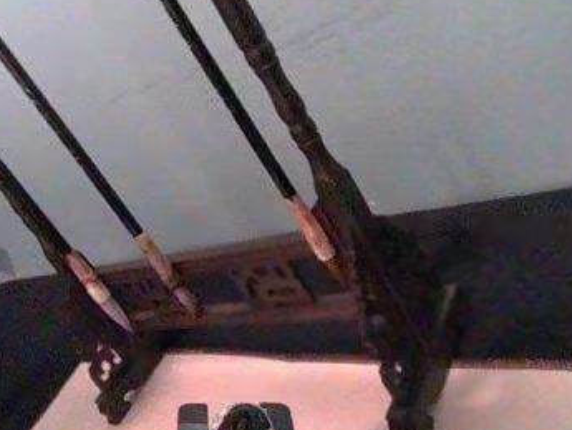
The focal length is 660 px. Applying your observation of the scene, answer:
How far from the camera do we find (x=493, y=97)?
0.433m

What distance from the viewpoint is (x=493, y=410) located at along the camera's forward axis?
0.333m

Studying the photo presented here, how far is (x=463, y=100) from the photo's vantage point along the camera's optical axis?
44.3 centimetres

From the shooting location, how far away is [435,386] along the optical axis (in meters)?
0.354

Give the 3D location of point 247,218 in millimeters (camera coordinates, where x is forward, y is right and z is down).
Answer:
(609, -37, 3)

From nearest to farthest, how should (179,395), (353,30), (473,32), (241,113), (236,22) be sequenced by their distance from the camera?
(236,22) → (241,113) → (473,32) → (353,30) → (179,395)

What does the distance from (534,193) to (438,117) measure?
82mm

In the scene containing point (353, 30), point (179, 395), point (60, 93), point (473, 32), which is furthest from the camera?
point (60, 93)

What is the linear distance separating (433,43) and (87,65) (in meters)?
0.308

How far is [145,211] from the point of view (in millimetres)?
672

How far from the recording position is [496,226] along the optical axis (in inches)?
17.76

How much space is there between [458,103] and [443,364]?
17.7cm

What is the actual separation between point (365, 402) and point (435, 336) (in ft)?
0.187

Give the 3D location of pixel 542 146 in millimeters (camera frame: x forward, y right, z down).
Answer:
(442, 163, -44)

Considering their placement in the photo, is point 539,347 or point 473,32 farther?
point 473,32

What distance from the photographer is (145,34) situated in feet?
1.706

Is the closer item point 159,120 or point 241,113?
point 241,113

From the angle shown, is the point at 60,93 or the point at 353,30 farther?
the point at 60,93

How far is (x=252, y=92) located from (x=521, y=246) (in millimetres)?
224

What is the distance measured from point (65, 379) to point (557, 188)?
44.2cm

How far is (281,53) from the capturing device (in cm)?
47.8

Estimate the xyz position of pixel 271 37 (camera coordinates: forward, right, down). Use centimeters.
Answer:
(47.1, -1.2, -12.8)

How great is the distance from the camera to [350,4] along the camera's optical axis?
43.1cm
